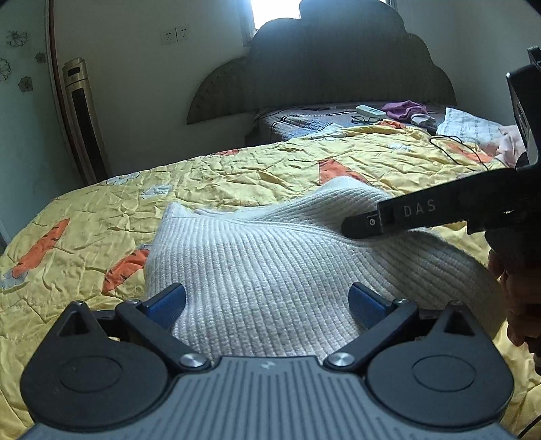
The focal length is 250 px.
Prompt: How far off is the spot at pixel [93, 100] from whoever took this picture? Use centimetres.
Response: Roughly 101.9 cm.

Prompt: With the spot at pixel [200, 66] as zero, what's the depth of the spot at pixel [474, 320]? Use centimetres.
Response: Roughly -107.2 cm.

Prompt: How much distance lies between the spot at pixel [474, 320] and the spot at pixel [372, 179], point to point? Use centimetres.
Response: Roughly 38.6 cm.

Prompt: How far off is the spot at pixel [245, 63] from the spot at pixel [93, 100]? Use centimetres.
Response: Roughly 87.0 cm.

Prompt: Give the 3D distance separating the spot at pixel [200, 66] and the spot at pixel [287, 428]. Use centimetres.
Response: Roughly 146.4 cm.

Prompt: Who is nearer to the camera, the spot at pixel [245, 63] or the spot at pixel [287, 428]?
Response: The spot at pixel [287, 428].

